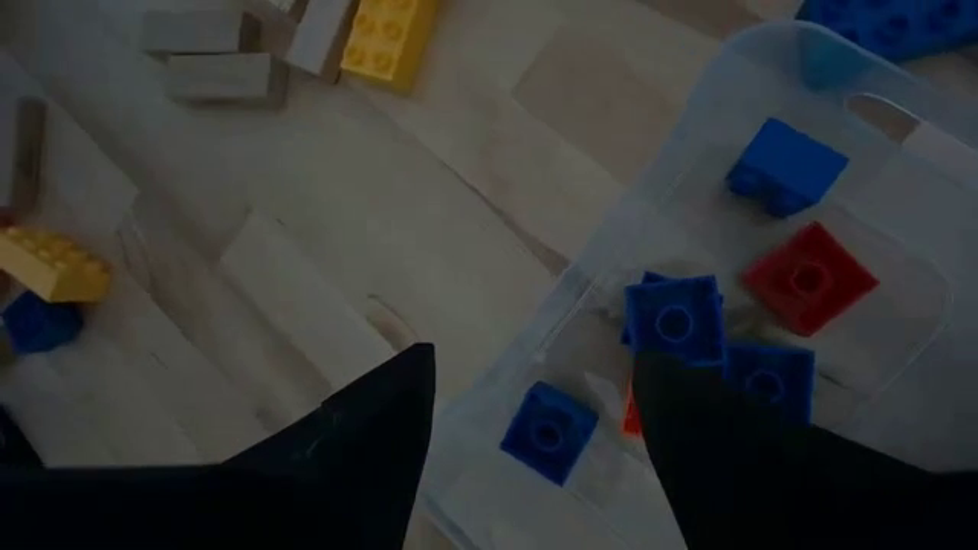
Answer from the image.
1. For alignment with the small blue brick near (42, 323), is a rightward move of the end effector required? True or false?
False.
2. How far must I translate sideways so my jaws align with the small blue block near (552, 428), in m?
Approximately 0.016 m to the right.
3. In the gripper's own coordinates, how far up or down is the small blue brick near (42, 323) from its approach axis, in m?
It's 0.079 m down in the gripper's frame.
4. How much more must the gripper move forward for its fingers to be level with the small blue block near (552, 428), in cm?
Around 8.5 cm to go.
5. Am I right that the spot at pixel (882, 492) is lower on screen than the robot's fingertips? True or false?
True.
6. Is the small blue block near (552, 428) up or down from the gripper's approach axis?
Move down.
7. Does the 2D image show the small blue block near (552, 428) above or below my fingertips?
In the 2D image, the small blue block near (552, 428) is below the fingertips.
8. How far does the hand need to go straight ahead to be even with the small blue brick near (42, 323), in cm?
18.2 cm forward.
